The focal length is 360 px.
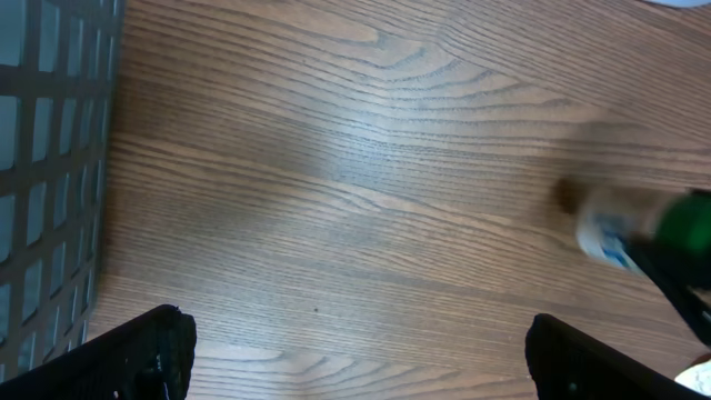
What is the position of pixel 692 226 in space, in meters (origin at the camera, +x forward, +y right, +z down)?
(0.236, 0.222, 0.017)

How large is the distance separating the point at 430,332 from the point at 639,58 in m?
0.319

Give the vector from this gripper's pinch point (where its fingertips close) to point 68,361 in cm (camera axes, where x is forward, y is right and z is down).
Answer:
(-3.2, -5.0, -0.5)

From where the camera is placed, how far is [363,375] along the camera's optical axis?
1.142 ft

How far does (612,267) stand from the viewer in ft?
1.231

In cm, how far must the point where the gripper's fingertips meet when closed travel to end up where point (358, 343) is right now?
26.3

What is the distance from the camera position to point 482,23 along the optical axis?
0.291 m

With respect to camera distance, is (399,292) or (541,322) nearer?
(541,322)

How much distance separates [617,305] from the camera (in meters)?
0.389

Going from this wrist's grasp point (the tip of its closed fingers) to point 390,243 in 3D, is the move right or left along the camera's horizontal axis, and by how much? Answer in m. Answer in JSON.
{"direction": "right", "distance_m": 0.030}

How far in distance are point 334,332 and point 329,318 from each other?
0.053 ft

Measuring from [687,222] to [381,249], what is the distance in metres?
0.218

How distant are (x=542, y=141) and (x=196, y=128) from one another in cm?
29.4

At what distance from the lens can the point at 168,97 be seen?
10.26 inches

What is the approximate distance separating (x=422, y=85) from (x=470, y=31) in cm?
5.8

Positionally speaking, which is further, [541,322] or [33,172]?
[33,172]

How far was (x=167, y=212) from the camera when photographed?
10.99 inches

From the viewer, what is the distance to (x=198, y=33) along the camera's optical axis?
0.255 meters

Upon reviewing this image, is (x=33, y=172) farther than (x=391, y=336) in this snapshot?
No

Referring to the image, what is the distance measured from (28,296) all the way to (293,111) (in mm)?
191

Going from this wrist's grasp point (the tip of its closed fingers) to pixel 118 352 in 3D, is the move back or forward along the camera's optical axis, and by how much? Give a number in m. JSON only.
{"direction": "back", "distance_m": 0.024}

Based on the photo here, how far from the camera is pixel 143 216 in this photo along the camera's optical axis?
10.88 inches

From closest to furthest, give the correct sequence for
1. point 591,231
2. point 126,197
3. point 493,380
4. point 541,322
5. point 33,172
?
point 541,322 → point 33,172 → point 126,197 → point 591,231 → point 493,380

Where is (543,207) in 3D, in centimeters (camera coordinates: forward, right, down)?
(34.2, 17.7, 0.6)

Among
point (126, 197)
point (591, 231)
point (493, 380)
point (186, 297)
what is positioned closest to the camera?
point (126, 197)

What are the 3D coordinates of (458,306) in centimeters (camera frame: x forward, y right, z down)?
(35.0, 9.8, 10.2)

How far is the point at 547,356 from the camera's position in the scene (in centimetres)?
8.6
